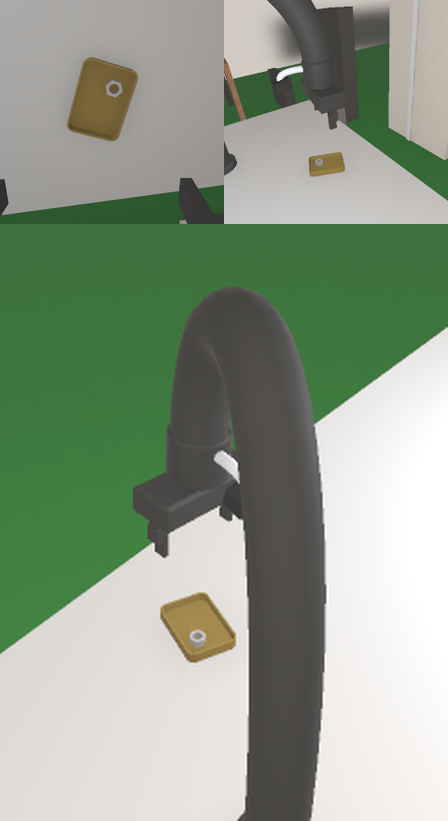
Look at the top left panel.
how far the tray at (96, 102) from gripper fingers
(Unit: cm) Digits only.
14.8
